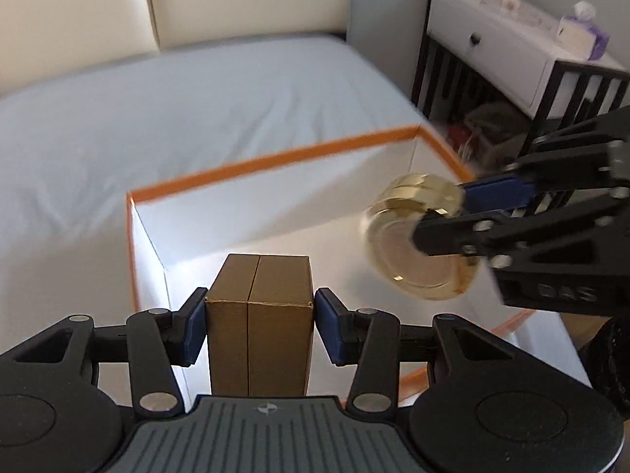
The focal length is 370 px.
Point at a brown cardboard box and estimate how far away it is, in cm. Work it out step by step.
Pixel: (282, 320)
Edge pixels: (248, 326), (313, 326)
Size in the image = 313 - 248 = 65 px
True size: about 2.2 cm
Distance from the camera = focal length * true size / size in the image = 370 * 2.2 / 65 = 12.5 cm
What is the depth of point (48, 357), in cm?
7.5
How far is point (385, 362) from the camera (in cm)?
7.2
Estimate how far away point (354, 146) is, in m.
0.328
